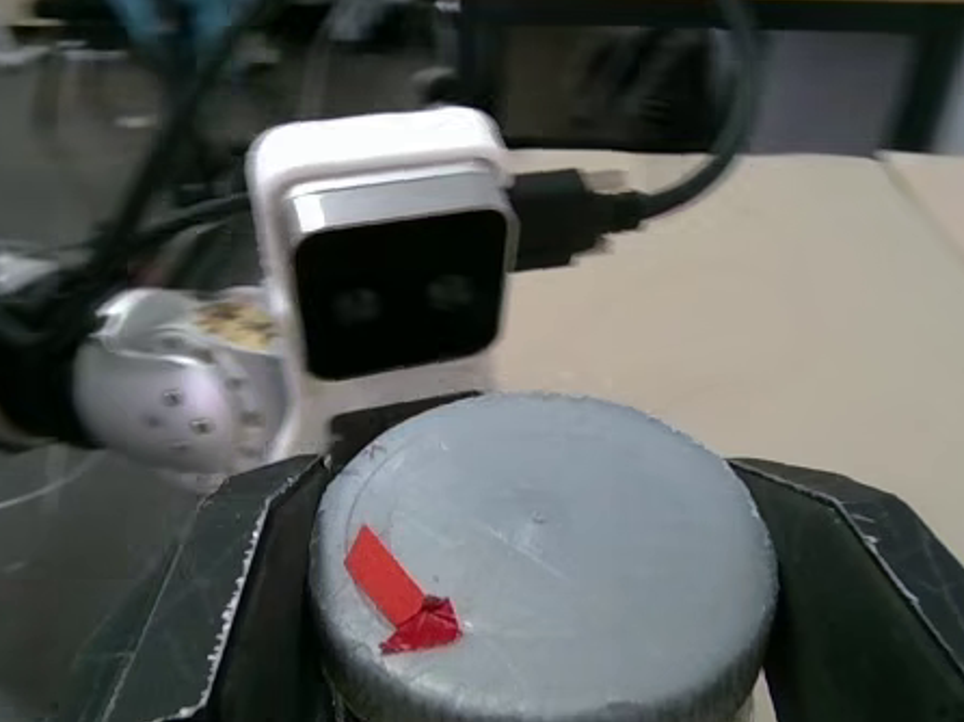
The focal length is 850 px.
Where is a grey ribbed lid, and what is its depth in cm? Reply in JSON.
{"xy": [595, 547], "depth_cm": 8.3}
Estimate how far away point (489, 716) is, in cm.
7.0
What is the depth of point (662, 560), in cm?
8.2
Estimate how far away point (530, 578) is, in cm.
8.0
